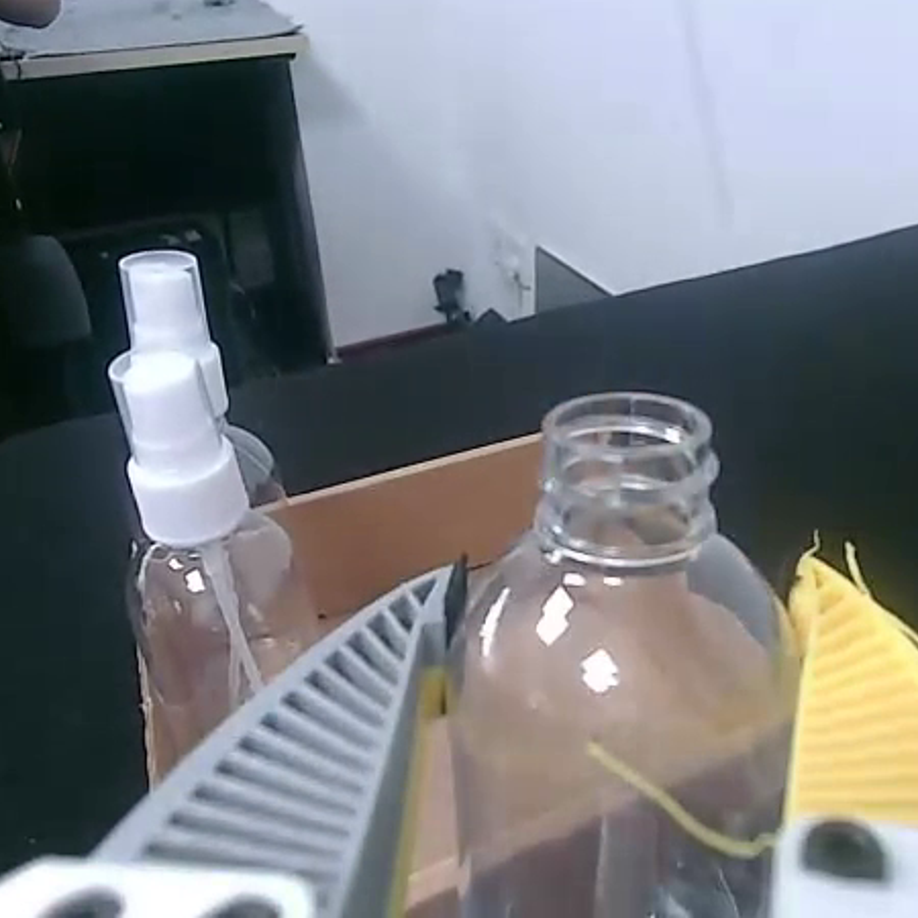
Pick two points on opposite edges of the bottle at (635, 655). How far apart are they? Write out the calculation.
Physical size ≈ 4.0 cm
Edges: (451, 655), (786, 655)
Size in the image = 786 − 451 = 335 px
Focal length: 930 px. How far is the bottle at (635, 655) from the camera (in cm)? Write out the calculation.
Depth = focal length × physical size ÷ size in the image = 930 × 4.0 ÷ 335 = 11.1 cm
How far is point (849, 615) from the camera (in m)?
0.113
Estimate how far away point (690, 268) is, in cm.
114.5
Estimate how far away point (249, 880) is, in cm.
7.1
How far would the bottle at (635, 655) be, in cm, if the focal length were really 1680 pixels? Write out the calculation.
Depth = focal length × physical size ÷ size in the image = 1680 × 4.0 ÷ 335 = 20.1 cm
